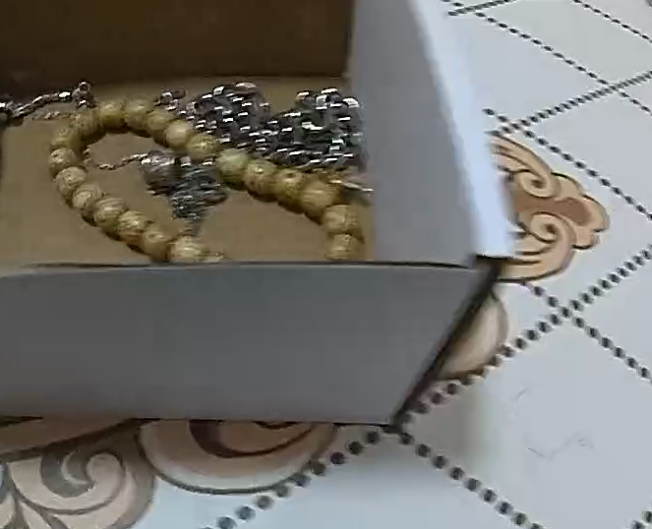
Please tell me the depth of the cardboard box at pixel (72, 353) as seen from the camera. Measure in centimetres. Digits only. 9.6
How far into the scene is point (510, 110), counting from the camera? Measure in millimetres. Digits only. 200
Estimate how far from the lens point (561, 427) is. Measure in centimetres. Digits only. 14.4
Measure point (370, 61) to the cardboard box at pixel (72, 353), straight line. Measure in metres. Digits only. 0.107
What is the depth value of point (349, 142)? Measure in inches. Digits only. 6.8
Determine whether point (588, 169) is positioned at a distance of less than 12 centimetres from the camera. No
